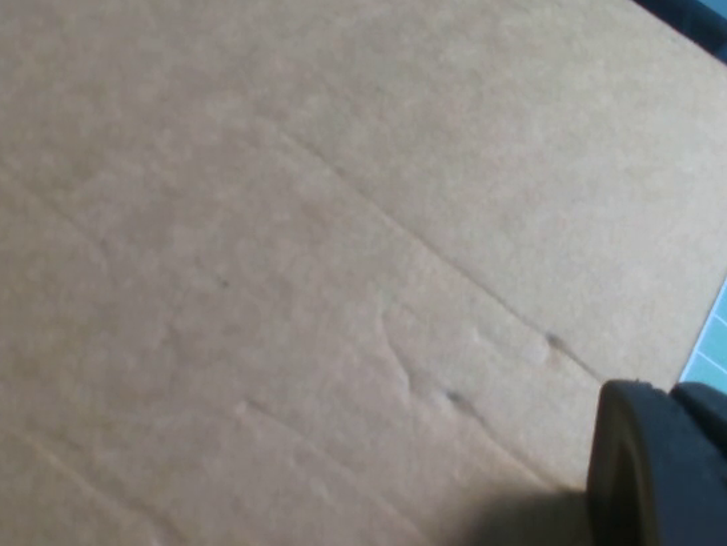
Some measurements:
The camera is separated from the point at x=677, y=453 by 9.5 cm.
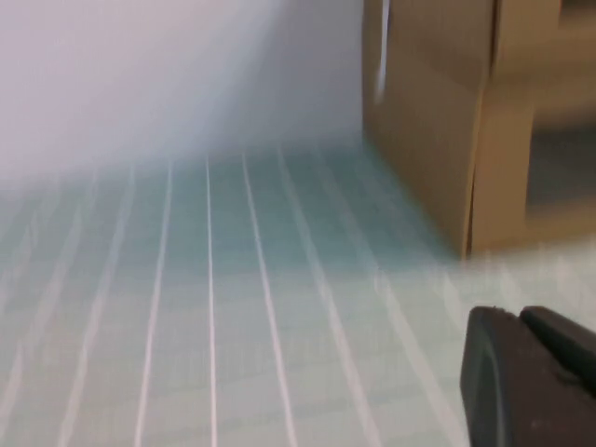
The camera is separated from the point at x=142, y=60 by 67.2 cm.
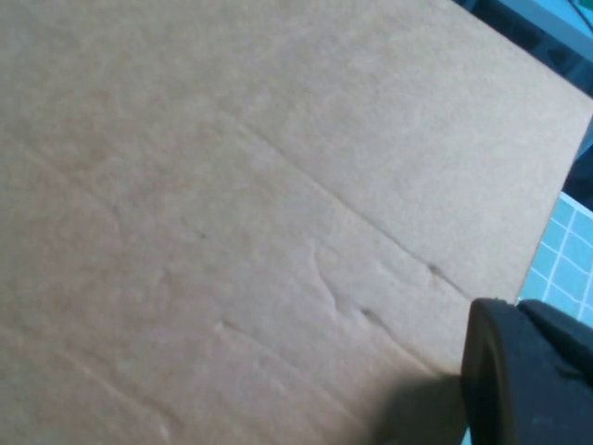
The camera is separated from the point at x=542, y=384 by 8.4 cm.
